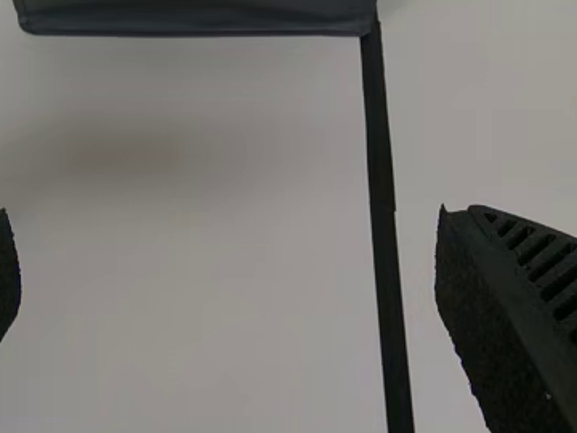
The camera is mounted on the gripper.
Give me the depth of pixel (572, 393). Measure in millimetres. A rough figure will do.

73mm or so.

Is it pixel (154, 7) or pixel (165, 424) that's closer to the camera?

Pixel (165, 424).

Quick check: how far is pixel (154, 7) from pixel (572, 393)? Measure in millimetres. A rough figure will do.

I get 480mm.

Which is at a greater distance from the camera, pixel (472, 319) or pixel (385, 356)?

Pixel (385, 356).

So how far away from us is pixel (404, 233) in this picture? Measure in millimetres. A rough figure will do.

Pixel (404, 233) sits about 467mm away.

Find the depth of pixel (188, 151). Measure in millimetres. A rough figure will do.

Pixel (188, 151) sits about 481mm away.

